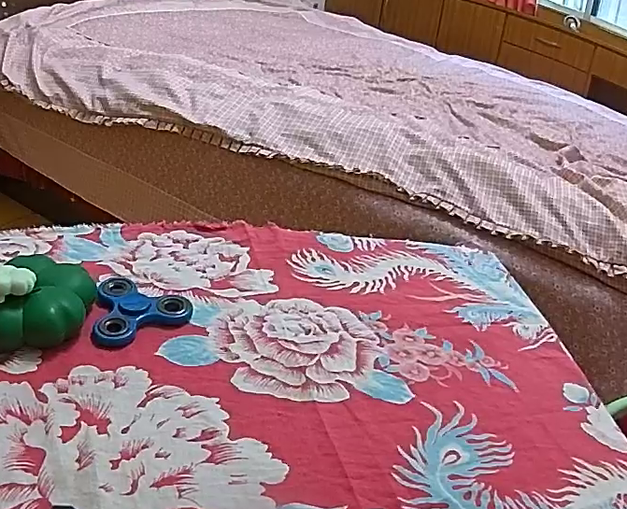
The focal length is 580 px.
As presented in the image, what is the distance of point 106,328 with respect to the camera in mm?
359

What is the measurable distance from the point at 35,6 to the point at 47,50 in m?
0.525

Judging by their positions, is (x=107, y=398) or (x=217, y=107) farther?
(x=217, y=107)

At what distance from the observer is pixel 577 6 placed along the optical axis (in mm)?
3130

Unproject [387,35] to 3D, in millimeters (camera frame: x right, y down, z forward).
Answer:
(348, -988, 2433)

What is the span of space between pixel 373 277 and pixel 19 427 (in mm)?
305

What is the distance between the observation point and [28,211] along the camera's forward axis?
1589 millimetres

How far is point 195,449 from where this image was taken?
289 millimetres

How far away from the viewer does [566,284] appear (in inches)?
32.17

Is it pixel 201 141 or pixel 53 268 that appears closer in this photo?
pixel 53 268

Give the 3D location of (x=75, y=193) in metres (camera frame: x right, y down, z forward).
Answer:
(-0.606, -0.175, 1.398)

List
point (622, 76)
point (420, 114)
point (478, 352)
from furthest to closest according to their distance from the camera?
point (622, 76), point (420, 114), point (478, 352)

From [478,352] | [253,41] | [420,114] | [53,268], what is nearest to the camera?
[53,268]

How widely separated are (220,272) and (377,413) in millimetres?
178

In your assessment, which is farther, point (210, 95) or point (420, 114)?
point (420, 114)

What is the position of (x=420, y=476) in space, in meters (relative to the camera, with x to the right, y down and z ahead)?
(0.063, 0.121, 0.300)

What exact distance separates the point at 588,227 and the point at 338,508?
731 millimetres

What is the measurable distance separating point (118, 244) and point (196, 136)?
27.16 inches

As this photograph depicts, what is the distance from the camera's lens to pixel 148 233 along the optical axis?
48.9 cm

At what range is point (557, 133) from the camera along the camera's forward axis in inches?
56.50

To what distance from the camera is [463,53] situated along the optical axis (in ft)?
10.242

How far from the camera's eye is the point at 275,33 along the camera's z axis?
2.039 meters

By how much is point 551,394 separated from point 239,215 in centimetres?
80.4
